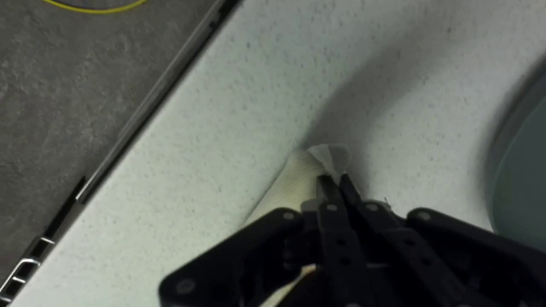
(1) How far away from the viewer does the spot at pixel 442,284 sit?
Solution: 3.0 inches
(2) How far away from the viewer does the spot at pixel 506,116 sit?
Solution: 9.8 inches
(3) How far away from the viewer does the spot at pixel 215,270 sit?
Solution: 3.6 inches
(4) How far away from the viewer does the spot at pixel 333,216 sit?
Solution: 4.7 inches
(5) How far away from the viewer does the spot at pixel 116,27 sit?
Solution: 39.1 inches
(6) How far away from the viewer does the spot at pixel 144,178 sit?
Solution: 9.7 inches
